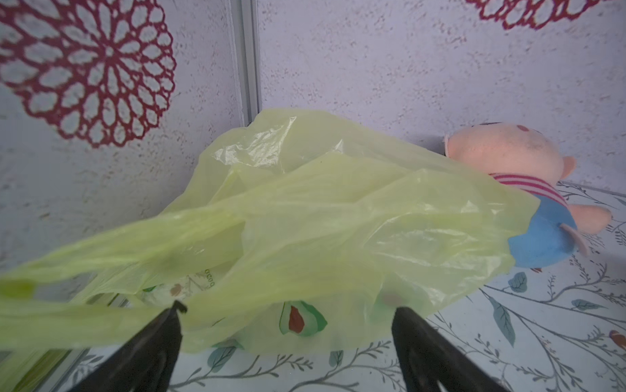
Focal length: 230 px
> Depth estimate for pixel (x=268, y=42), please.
36 centimetres
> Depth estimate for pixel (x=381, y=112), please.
39 centimetres
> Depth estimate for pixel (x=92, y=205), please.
23 centimetres
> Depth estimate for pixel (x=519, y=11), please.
28 centimetres
